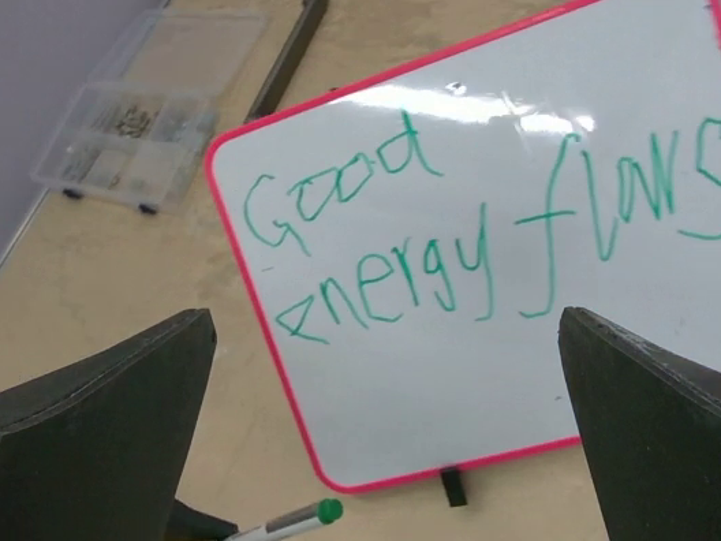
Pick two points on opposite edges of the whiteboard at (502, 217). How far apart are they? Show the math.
Real span ≈ 27.6 cm
Opposite edges: (450, 47), (572, 441)
Span in the image = √((572 - 450)² + (441 - 47)²) = 412 px
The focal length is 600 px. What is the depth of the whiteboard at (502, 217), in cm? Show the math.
Depth = focal length × real span / span in the image = 600 × 27.6 / 412 = 40.2 cm
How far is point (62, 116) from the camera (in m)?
0.71
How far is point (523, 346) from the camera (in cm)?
40.0
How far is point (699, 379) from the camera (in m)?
0.10
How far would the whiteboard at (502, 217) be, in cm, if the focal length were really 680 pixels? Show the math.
Depth = focal length × real span / span in the image = 680 × 27.6 / 412 = 45.6 cm
